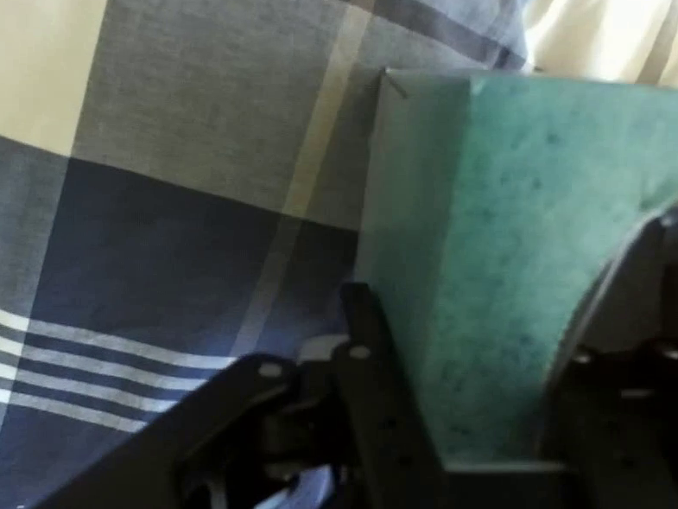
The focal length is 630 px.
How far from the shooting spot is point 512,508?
0.09 metres

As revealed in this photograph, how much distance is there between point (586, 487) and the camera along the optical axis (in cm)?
9.1

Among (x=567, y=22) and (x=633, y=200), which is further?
(x=567, y=22)

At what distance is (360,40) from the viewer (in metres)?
0.21

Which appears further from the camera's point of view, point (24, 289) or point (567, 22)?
point (567, 22)

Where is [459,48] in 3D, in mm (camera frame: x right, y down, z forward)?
(42, -73, 227)

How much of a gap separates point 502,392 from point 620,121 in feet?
0.17

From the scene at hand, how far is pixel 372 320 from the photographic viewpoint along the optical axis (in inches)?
5.76

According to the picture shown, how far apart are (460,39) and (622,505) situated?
18.0 cm

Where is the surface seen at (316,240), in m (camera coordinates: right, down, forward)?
(-0.008, -0.005, 0.231)

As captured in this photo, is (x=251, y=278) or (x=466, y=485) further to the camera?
(x=251, y=278)

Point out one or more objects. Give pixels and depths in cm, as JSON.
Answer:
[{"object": "box", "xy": [531, 139], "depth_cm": 10.6}]

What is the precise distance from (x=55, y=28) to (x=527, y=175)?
154mm

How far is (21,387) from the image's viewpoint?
22.2 cm

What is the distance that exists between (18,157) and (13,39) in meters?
0.04

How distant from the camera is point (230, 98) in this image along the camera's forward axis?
0.21 meters

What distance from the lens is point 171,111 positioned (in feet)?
0.67

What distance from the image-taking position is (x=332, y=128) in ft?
0.72
